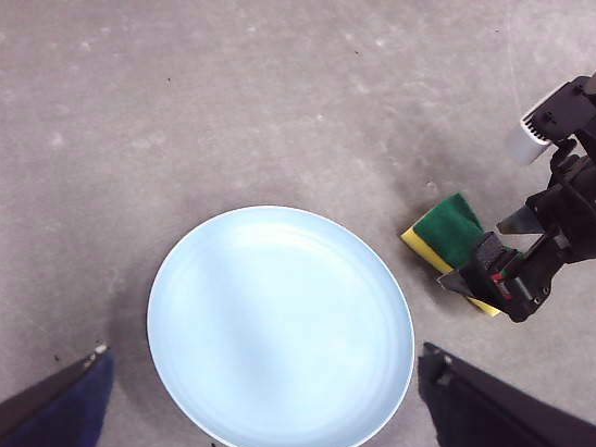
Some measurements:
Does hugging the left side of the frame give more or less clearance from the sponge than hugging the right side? More
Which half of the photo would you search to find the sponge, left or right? Right
